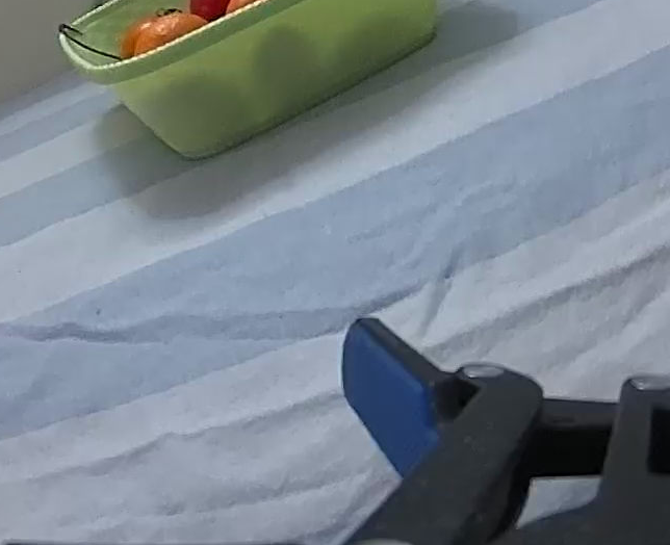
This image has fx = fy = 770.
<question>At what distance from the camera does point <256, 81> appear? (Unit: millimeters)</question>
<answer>295mm.</answer>
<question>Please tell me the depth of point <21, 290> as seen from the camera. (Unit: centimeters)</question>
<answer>27.0cm.</answer>
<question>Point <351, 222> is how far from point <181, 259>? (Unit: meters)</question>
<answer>0.058m.</answer>
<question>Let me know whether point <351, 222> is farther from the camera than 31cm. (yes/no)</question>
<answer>No.</answer>
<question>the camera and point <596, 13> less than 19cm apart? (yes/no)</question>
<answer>No.</answer>
